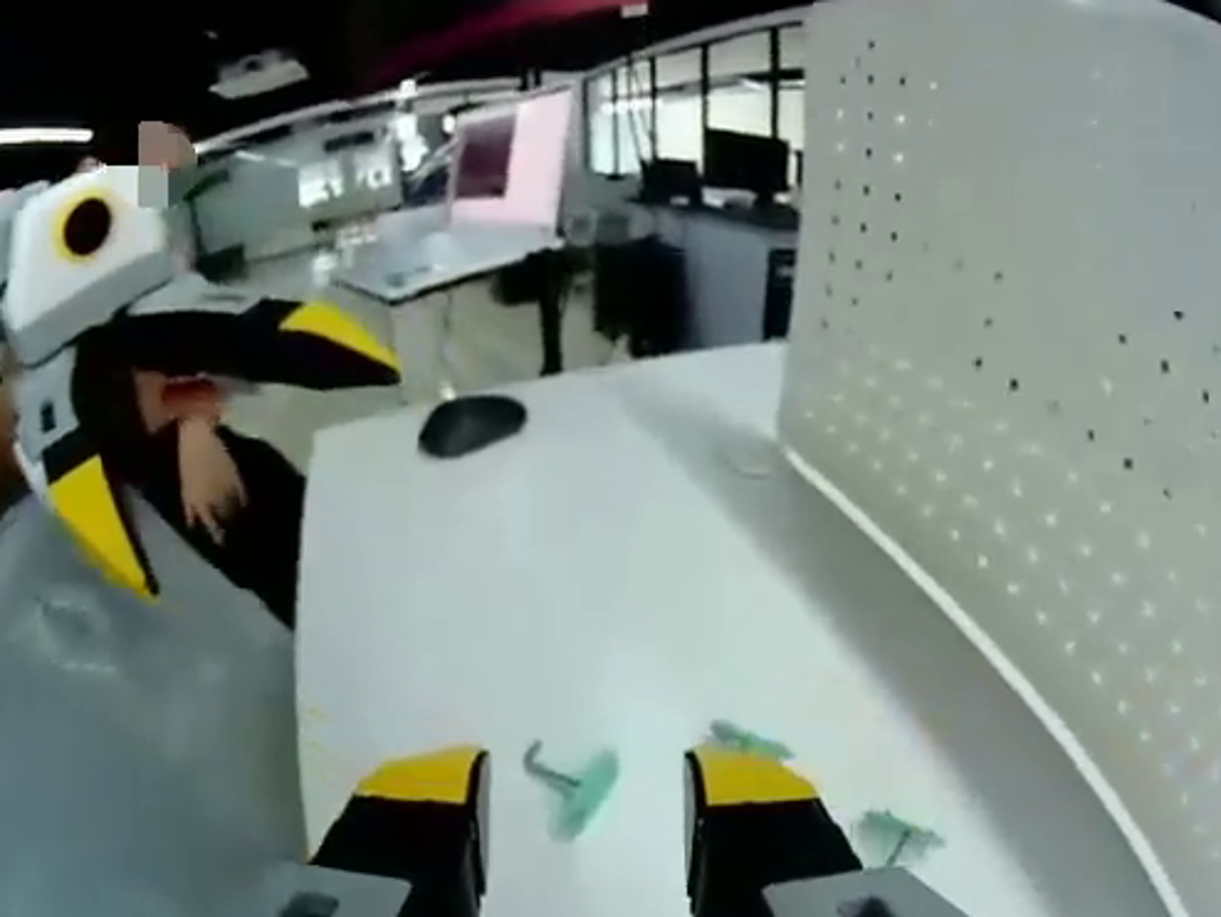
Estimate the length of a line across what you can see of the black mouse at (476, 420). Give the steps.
Physical size ≈ 9.9 cm
Endpoints: (417, 440), (523, 405)
Size in pixels = √((523 − 417)² + (440 − 405)²) = 112 px
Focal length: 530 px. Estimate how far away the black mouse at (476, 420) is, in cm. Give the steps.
Depth = focal length × physical size ÷ size in pixels = 530 × 9.9 ÷ 112 = 46.8 cm
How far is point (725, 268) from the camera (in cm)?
209.4
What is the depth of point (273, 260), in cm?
422.2
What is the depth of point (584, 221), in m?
3.186
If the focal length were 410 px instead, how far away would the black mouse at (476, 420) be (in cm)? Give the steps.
Depth = focal length × physical size ÷ size in pixels = 410 × 9.9 ÷ 112 = 36.2 cm
